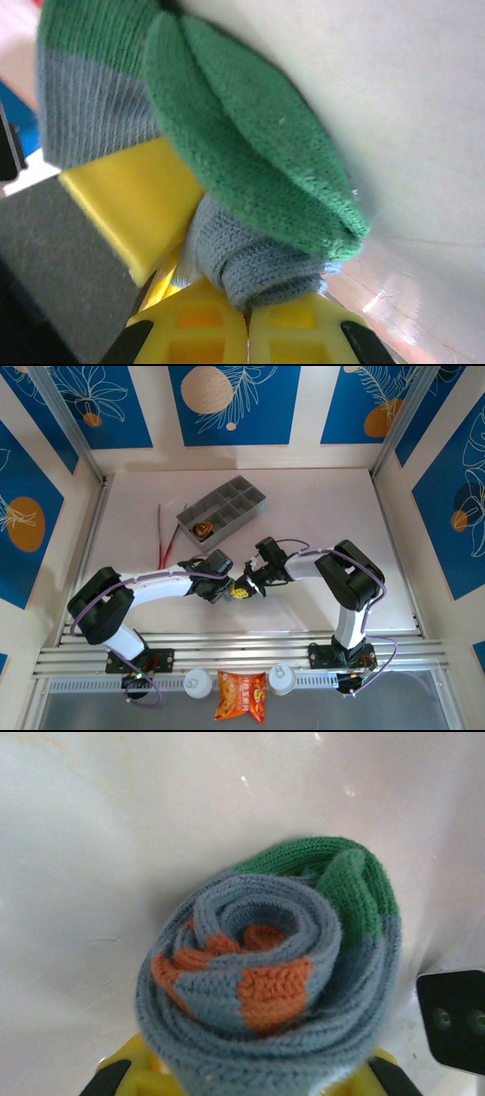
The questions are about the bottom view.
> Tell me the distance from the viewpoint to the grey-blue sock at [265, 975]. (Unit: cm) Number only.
5.7
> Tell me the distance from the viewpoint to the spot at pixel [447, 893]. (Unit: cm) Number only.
12.6
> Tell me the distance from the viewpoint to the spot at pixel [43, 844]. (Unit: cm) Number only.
6.4
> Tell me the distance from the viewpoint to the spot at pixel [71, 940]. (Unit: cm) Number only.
7.5
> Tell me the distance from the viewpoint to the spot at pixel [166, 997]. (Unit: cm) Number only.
6.2
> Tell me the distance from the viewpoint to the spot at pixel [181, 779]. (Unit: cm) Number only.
6.9
